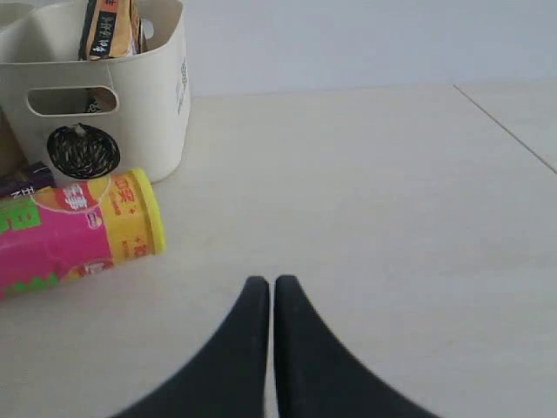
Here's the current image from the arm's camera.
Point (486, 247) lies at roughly 381 millimetres from the camera.
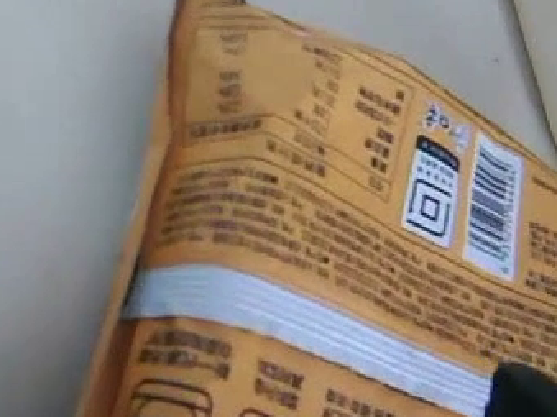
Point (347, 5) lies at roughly 242 millimetres from the camera.
